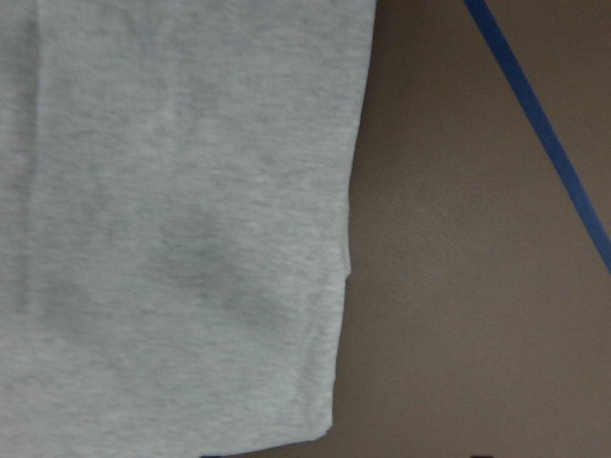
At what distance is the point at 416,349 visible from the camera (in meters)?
0.254

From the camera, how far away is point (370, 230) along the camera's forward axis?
236 millimetres

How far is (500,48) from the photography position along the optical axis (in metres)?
0.233

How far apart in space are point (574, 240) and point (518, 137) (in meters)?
0.073

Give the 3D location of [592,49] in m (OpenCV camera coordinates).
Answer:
(0.158, -0.099, 0.243)

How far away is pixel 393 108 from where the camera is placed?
228 mm

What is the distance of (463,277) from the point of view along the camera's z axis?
0.252 meters

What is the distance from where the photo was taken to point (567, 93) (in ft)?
0.802

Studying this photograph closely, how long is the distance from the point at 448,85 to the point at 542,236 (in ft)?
0.345

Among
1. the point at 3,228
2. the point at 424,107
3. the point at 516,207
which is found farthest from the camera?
the point at 516,207

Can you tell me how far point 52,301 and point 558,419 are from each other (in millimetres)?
303

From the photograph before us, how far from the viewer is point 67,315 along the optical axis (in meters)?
0.210

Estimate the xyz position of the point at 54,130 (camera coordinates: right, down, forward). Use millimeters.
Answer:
(-111, -43, 195)

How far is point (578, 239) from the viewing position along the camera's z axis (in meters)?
0.262

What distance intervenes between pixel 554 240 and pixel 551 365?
79 millimetres

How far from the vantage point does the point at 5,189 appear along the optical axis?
0.193 m

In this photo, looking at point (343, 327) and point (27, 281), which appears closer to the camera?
point (27, 281)

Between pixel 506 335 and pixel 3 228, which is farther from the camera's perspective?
pixel 506 335

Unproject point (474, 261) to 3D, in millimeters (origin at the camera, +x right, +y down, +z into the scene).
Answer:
(96, 20, 252)

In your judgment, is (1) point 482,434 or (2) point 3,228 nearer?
(2) point 3,228

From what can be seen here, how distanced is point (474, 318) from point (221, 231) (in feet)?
0.508

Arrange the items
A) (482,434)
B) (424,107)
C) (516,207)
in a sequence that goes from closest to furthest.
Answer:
1. (424,107)
2. (516,207)
3. (482,434)

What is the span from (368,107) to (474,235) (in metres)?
0.094
